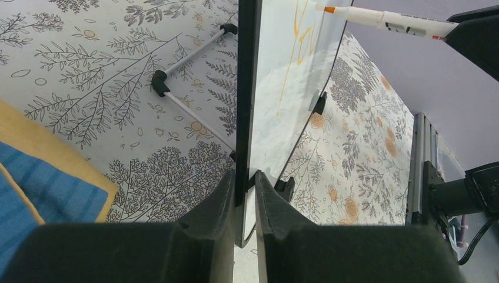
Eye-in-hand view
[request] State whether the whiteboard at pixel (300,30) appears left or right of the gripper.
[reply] right
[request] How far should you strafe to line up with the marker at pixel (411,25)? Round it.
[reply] 10 cm to the right
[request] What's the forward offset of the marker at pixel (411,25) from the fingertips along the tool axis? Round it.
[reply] 7 cm
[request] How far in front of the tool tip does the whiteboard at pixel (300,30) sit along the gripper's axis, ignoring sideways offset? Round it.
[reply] 4 cm
